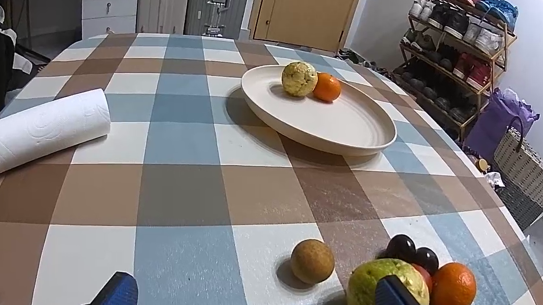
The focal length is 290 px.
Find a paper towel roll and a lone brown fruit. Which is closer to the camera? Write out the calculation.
Paper towel roll: pixel (45, 136), depth ≈ 20.8 cm
Lone brown fruit: pixel (312, 260), depth ≈ 18.5 cm
Depths: 18.5 < 20.8
Closer: lone brown fruit
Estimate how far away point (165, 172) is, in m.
0.249
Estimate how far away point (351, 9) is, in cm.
253.5
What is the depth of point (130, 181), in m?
0.231
